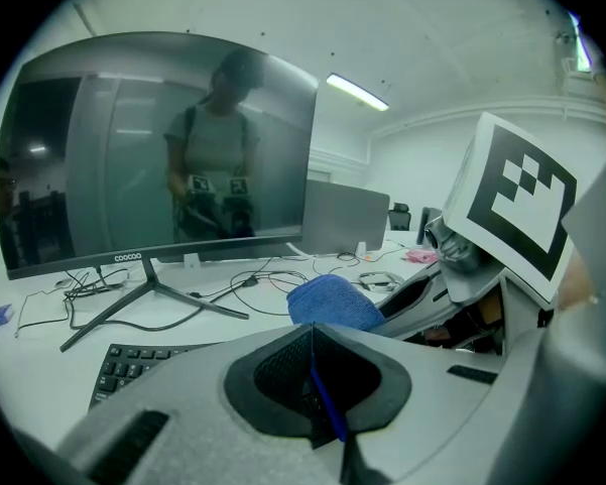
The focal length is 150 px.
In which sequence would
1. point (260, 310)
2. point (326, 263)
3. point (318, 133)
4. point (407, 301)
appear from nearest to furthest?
point (407, 301)
point (260, 310)
point (326, 263)
point (318, 133)

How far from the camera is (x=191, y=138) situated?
166 millimetres

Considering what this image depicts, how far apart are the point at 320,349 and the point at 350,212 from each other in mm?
460

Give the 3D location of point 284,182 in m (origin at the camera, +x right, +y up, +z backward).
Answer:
(-0.033, 0.111, -0.269)

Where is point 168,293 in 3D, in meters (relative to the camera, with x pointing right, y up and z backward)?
(-0.246, -0.092, -0.219)

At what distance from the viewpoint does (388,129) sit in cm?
252.3

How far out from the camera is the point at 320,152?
284.1cm

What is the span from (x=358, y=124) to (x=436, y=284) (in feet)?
13.183

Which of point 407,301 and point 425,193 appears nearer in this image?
point 407,301

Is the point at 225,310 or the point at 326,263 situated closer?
the point at 225,310

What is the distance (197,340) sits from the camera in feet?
0.525

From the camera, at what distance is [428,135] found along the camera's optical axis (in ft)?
6.341

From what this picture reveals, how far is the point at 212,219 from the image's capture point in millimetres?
216

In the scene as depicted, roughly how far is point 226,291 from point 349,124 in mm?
3860

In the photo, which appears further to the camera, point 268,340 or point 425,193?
point 425,193

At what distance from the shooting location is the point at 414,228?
242.2cm

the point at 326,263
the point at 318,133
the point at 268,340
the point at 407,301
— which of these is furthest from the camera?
the point at 318,133

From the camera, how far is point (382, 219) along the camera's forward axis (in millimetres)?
554

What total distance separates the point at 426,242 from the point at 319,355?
37.40 inches

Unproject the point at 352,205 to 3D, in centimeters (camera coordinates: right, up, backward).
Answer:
(16.2, 12.4, -48.4)

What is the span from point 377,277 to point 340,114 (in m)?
3.708

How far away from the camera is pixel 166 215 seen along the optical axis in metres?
0.173

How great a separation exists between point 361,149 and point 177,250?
153.64 inches
